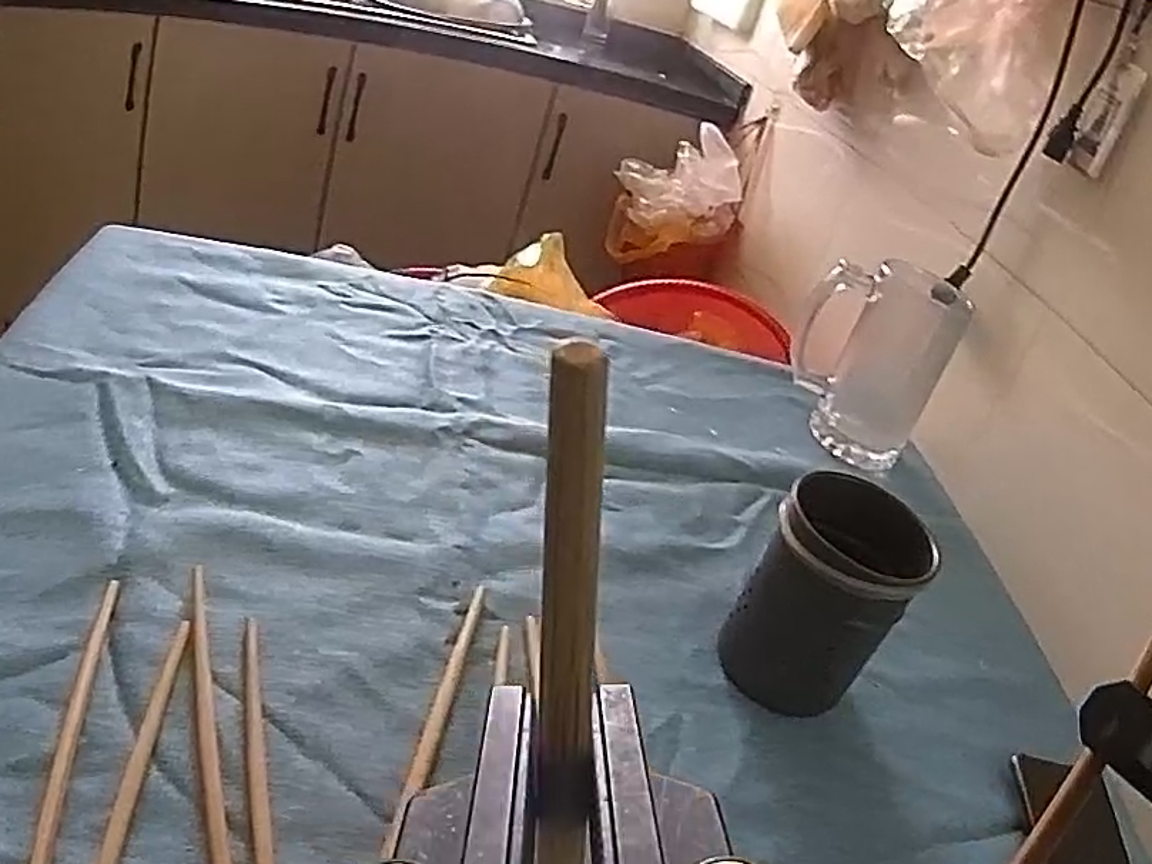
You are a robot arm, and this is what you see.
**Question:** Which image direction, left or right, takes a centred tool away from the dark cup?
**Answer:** left

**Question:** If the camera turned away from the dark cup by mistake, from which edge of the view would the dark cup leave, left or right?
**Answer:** right

